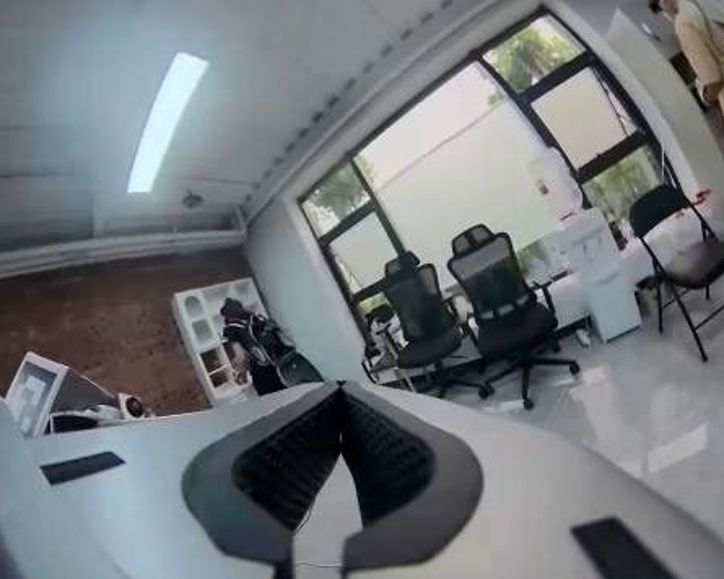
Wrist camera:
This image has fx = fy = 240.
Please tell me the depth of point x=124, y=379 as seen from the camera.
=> 1.63 m
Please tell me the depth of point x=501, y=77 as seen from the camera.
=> 1.56 m
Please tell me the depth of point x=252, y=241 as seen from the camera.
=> 3.08 m
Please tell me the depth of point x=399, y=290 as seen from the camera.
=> 2.12 m
